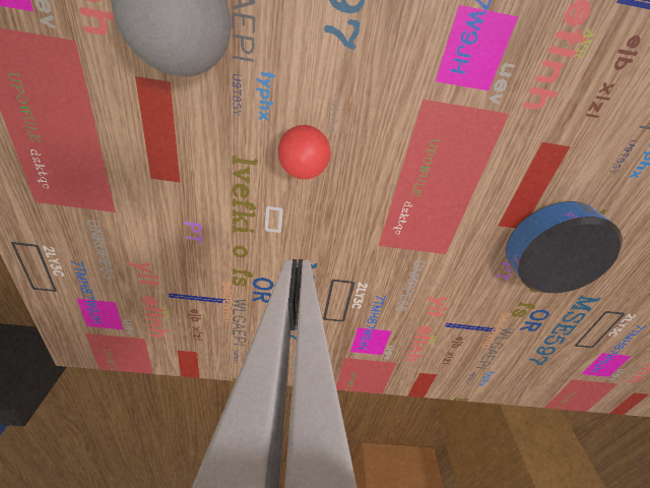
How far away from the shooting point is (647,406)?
0.502m

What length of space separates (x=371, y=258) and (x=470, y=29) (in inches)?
7.92

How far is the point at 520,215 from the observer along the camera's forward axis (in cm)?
31.2

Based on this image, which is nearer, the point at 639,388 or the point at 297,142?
the point at 297,142

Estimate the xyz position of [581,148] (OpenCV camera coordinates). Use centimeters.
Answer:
(20.8, -7.7, 27.6)

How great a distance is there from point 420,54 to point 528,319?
31.8 centimetres

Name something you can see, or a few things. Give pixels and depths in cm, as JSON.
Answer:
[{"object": "can", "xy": [563, 247], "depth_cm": 29.0}, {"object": "ball", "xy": [304, 151], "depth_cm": 23.8}]

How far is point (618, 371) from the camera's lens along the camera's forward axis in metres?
0.452

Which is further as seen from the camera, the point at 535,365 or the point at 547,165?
the point at 535,365

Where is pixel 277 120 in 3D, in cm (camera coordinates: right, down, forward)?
(-3.6, -9.5, 26.3)

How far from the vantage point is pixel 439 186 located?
0.296 meters

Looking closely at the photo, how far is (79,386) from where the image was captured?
1565 millimetres

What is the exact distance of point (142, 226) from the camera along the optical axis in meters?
0.319

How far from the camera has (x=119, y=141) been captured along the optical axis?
27.2 centimetres

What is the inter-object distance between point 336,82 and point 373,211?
0.114 m

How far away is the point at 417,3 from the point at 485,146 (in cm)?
11.8

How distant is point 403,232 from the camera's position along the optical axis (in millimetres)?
323

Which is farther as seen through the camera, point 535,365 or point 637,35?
point 535,365
